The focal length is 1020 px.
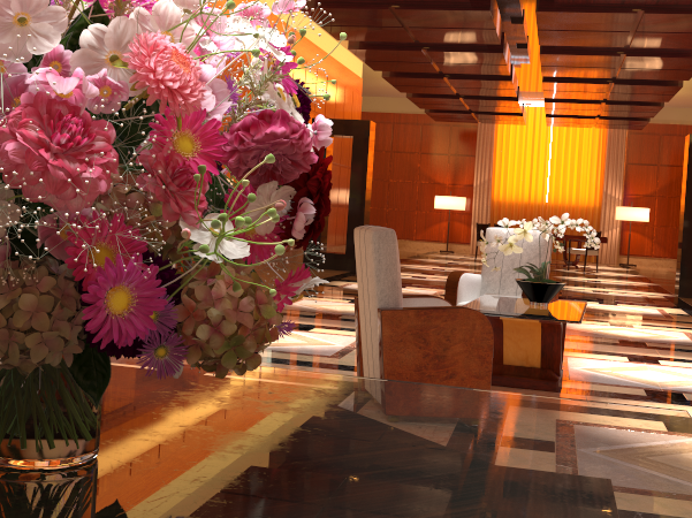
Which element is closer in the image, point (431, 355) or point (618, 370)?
point (431, 355)

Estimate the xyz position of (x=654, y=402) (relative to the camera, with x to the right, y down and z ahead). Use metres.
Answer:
(1.85, 0.86, 6.25)

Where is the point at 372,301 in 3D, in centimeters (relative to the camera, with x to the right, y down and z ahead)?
(13, 21, 512)

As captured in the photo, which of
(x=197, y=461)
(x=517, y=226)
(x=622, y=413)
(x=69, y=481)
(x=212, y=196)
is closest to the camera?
(x=69, y=481)

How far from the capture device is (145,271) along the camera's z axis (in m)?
0.94

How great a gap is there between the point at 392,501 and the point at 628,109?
781 inches

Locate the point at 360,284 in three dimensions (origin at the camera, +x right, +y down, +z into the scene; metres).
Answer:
(0.08, 0.14, 5.41)

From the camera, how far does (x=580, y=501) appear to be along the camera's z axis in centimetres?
115

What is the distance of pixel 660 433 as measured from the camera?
5.11 feet

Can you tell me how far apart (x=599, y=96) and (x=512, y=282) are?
10691 mm

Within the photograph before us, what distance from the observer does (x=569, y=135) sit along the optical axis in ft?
89.2

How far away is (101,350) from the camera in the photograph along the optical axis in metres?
1.01

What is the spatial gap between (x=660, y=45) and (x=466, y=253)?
1536 cm

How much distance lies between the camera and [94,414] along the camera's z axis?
1149 mm

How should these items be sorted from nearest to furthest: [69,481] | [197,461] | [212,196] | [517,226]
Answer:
[69,481] < [197,461] < [212,196] < [517,226]

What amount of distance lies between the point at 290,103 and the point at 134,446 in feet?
1.51

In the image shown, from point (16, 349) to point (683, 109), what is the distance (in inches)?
1089

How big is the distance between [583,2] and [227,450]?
10.4m

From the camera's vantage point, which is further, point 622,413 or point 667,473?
point 622,413

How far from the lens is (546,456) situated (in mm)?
1352

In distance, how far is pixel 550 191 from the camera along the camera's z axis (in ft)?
89.7

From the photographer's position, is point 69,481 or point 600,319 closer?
point 69,481

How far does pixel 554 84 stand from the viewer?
16.8 m
